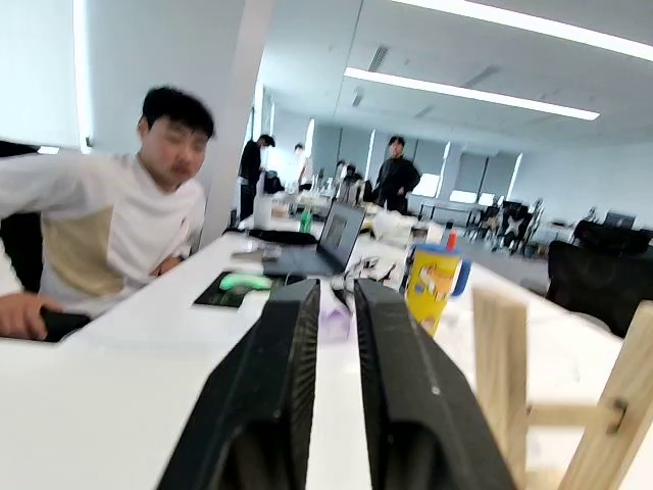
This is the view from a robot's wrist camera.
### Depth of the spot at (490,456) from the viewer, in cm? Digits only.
4.7

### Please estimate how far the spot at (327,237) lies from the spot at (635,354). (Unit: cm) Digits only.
98.7

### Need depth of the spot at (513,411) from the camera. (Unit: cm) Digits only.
22.2

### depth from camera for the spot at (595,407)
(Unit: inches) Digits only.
10.2

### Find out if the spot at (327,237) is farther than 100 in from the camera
No

